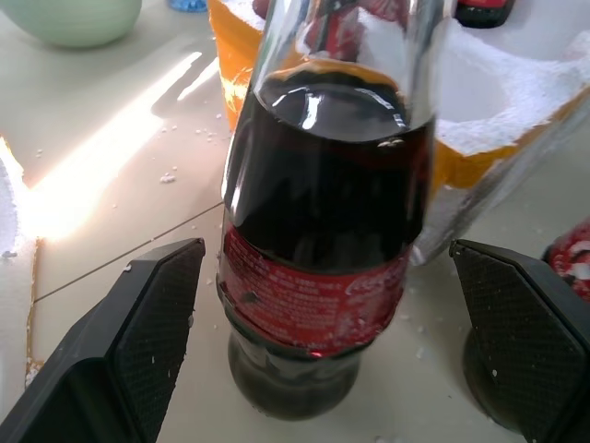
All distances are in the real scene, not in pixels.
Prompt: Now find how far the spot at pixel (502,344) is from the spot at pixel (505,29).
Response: Roughly 19.9 cm in a straight line.

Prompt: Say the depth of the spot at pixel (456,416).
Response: The camera is 15.8 cm from the spot at pixel (456,416).

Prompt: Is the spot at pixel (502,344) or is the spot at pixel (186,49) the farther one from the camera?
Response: The spot at pixel (186,49), I'd say.

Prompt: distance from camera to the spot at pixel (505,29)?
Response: 20.3 cm, roughly.

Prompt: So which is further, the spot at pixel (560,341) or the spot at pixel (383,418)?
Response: The spot at pixel (383,418).

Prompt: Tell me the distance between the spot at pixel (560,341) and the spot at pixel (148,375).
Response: Estimated: 7.3 cm.

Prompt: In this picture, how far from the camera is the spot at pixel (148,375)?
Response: Around 6.8 cm.

